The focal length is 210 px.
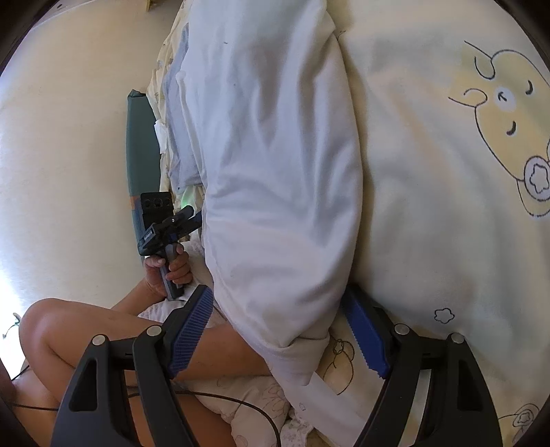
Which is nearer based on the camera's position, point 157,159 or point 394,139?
point 394,139

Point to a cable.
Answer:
[246, 404]

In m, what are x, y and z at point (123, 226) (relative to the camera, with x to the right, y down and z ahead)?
(-0.681, -0.007, 0.780)

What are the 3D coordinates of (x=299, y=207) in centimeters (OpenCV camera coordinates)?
(1.6, -1.3, 13.4)

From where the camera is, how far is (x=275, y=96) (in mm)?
116

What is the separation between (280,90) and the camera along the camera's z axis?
110mm

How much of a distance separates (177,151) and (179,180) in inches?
3.04

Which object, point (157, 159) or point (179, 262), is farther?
point (157, 159)

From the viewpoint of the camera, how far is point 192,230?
37.1 centimetres

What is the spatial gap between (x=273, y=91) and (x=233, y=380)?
0.381 meters

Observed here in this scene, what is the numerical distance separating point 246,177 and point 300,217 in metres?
0.066

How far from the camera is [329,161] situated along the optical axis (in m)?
0.101

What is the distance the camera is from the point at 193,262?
407mm

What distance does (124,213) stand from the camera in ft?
2.543

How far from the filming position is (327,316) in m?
0.123

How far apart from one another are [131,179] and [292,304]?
2.877 feet

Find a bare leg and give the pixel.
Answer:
[86, 319]

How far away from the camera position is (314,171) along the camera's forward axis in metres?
0.111

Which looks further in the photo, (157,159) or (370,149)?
(157,159)
